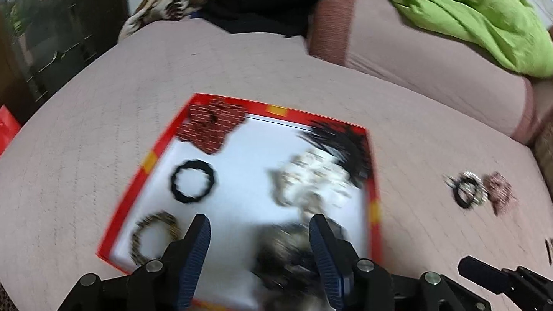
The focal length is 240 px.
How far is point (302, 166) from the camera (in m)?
0.24
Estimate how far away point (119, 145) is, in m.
0.30
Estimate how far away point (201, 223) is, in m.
0.11
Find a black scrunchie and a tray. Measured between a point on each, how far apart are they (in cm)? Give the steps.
Black scrunchie: pixel (190, 164), depth ≈ 27.3 cm
Tray: pixel (239, 204), depth ≈ 24.9 cm
Offset across the image ≈ 7.4 cm
Depth offset = 27.3 - 24.9 = 2.4 cm
Straight-line distance = √(offset across the image² + depth offset²) = √(7.4² + 2.4²) = 7.8 cm
